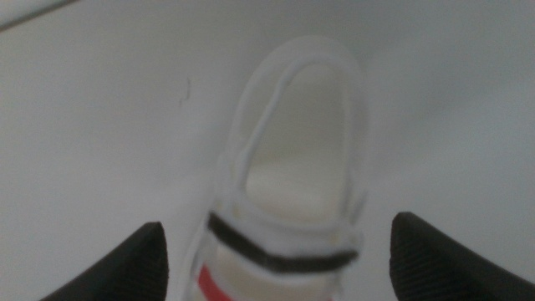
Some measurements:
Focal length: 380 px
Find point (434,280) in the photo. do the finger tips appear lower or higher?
higher
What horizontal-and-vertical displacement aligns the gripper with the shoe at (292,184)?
right 5 millimeters, up 6 millimeters
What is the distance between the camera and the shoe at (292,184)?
144 millimeters
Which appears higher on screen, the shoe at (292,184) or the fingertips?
the shoe at (292,184)
